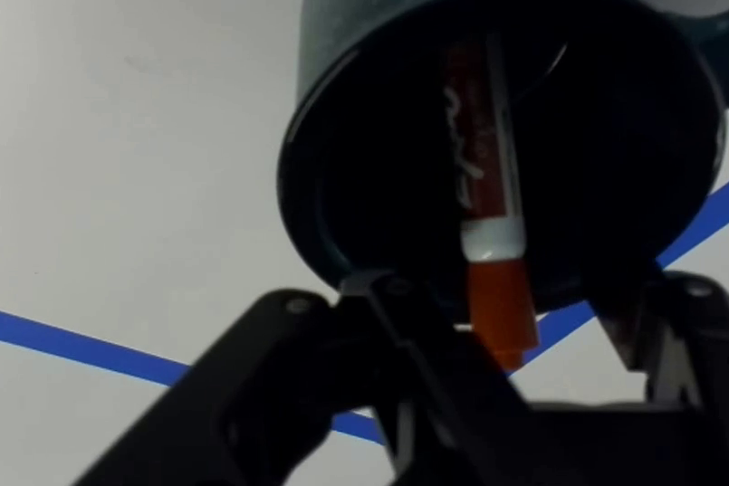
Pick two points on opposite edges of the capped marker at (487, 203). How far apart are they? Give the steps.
Physical size ≈ 1.5 cm
Opposite edges: (462, 207), (521, 200)
Apparent size = sqrt((521 - 462)^2 + (207 - 200)^2) = 59 px
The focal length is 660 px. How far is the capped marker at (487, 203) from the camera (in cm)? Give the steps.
Distance from the camera = focal length * physical size / apparent size = 660 * 1.5 / 59 = 16.8 cm
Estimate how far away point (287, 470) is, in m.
0.114
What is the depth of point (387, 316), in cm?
11.6
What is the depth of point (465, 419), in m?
0.084
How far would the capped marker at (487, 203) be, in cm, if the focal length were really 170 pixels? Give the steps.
Distance from the camera = focal length * physical size / apparent size = 170 * 1.5 / 59 = 4.3 cm
